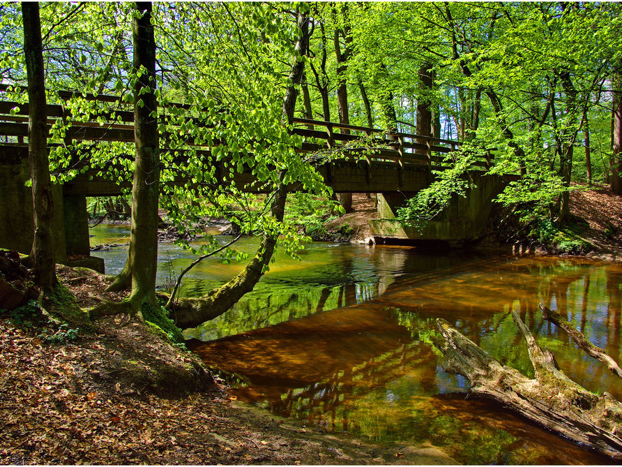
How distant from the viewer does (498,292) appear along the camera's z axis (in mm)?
9807

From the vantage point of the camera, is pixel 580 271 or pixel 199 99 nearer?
pixel 199 99

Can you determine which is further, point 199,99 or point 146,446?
point 199,99

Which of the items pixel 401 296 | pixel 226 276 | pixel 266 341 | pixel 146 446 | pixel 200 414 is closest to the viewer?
pixel 146 446

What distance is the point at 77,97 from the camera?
5.29 metres

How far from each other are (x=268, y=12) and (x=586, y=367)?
6.20m

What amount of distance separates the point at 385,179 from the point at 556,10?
8.98 m

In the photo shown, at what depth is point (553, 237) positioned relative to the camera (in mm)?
15756

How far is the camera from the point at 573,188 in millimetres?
13013

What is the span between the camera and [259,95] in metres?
4.67

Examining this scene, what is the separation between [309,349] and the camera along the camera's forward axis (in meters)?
6.27

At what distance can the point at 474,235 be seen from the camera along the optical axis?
1820 cm

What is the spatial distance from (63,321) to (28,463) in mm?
2108

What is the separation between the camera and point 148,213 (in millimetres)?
5250

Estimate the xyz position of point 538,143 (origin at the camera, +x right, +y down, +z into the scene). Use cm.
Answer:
(852, -336, 1425)

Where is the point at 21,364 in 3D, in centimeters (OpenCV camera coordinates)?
(-246, 111, 339)

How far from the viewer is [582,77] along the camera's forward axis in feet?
43.2

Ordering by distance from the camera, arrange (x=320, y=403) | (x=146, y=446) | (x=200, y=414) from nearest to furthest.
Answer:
(x=146, y=446), (x=200, y=414), (x=320, y=403)

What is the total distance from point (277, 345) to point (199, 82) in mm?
4137

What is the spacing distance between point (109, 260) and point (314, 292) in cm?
785

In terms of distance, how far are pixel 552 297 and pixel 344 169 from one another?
7.62 meters

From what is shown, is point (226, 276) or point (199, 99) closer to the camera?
point (199, 99)

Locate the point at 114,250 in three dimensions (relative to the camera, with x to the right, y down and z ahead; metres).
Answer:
(-7.87, 0.70, 15.83)
